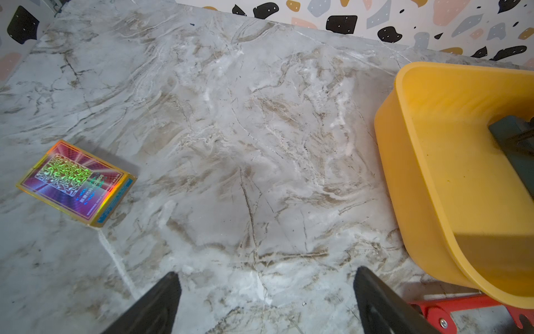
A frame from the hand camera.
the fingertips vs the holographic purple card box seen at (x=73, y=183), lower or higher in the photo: lower
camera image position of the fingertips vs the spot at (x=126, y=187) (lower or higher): lower
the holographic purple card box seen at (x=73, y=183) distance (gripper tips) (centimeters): 22.8
